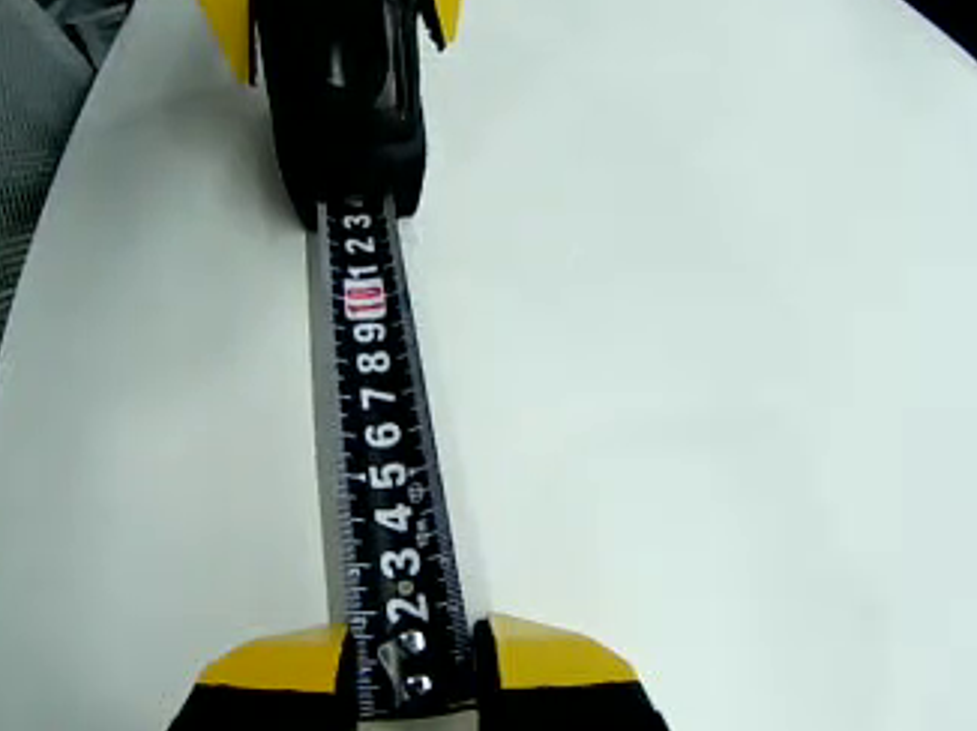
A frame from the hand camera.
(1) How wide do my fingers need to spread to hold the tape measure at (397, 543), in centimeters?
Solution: 2.2 centimeters
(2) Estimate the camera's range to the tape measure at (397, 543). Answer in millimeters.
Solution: 130 millimeters
